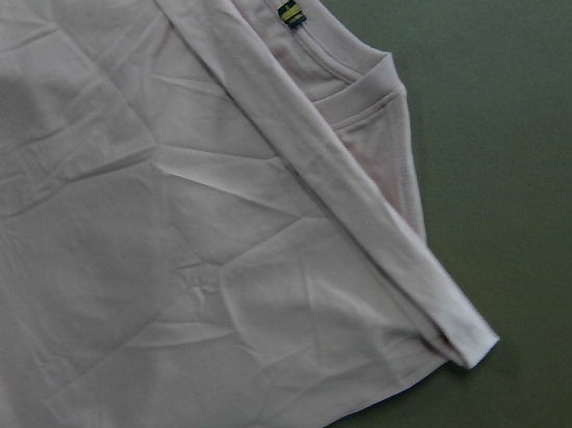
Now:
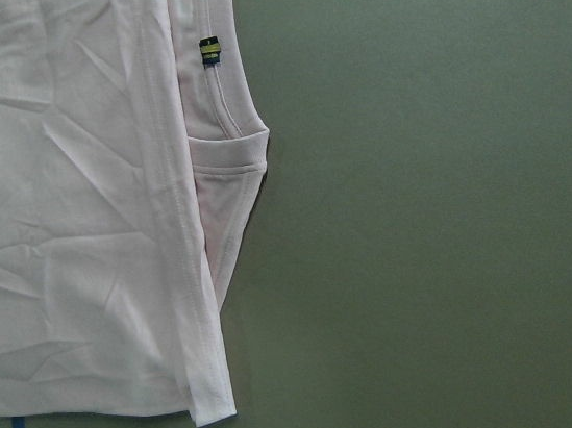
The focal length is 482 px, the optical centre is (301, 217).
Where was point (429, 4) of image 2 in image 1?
out of view
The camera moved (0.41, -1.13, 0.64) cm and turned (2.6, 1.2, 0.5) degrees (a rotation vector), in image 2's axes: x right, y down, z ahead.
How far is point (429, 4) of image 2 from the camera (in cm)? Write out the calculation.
Same point in image 1: out of view, so can't triangulate
Depth by eye ≈ 26.8 cm
